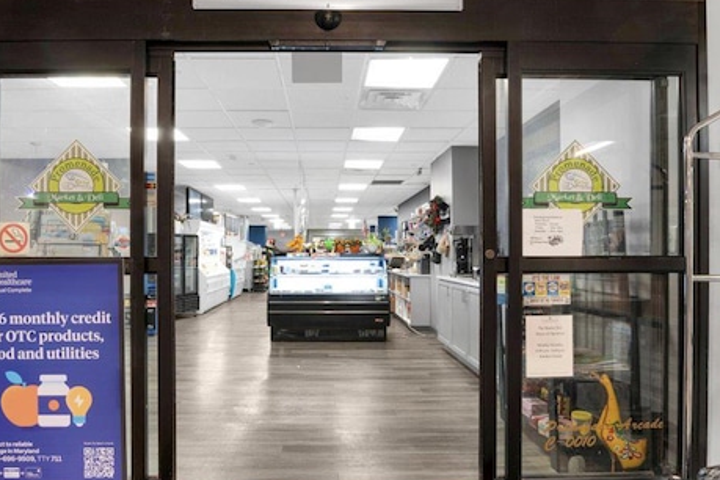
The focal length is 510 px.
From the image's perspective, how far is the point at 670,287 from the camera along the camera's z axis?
2754mm

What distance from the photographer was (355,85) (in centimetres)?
475

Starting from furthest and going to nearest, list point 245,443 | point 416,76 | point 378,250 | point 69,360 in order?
point 378,250
point 416,76
point 245,443
point 69,360

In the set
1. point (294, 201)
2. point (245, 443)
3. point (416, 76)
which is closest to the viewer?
point (245, 443)

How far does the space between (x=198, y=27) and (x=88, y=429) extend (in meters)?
2.09

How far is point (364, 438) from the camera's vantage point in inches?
141

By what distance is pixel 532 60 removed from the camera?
106 inches

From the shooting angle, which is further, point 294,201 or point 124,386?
point 294,201

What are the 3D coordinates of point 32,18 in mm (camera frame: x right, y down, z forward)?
(-1658, -1120, 2539)

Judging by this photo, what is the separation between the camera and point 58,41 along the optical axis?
2.55 meters

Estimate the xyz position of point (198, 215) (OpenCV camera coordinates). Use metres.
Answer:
(-3.96, -0.59, 12.42)

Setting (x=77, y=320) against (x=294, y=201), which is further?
(x=294, y=201)

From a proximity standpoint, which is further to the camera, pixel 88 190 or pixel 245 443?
pixel 245 443

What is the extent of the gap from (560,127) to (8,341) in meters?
3.04

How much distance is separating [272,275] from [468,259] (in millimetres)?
2692

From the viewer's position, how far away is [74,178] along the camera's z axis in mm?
2610

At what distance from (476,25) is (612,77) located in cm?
78

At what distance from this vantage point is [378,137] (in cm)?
679

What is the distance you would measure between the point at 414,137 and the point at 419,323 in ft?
10.7

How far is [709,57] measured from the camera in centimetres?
276

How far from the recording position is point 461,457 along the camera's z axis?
10.7 ft

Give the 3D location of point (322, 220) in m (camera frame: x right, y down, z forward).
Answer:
(-1.63, -0.82, 21.88)

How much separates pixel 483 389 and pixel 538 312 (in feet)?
1.60
